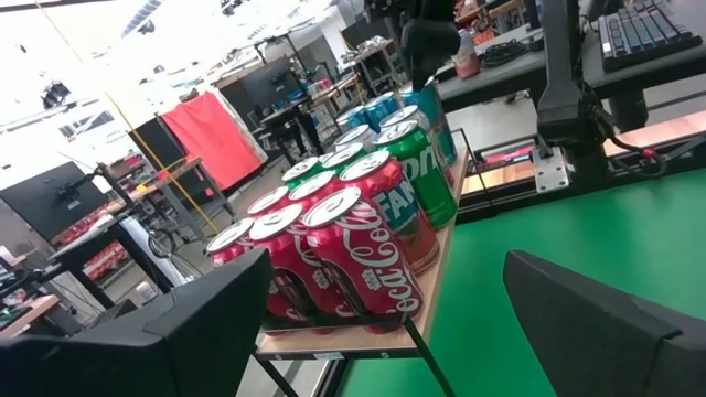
For a viewer looking at a mirror reflection of this photo, which item sits on the left-hand side, the silver lid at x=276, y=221 or the green can at x=403, y=139? the green can
If paint floods the photo upward from the bottom, does the green can at x=403, y=139 stay clear of it longer than the silver lid? yes
To slide the green can at x=403, y=139 away from the silver lid, which way should I push it, left or right, from the camera's view? right
If you slide a card upward over the picture from the bottom, which of the red Coca-Cola can at x=354, y=243 or the green can at x=403, y=139 disappears later? the green can
